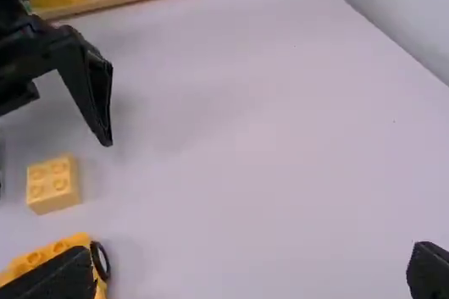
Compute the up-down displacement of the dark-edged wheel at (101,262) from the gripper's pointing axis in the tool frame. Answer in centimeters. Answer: 9.3 cm down
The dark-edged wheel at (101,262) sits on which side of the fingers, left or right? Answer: Left
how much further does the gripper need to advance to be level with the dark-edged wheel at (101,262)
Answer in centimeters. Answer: 9.0 cm
